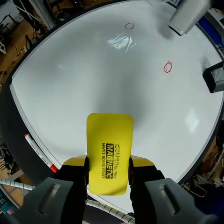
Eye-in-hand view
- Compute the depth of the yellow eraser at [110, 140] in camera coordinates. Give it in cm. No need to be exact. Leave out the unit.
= 9
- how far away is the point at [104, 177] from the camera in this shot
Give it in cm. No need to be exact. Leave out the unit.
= 9
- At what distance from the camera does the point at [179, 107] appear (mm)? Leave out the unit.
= 192
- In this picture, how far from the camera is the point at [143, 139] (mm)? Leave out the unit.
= 185
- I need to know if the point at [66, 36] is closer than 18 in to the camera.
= Yes.
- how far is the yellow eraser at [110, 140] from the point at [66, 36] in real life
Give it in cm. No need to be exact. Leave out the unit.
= 28
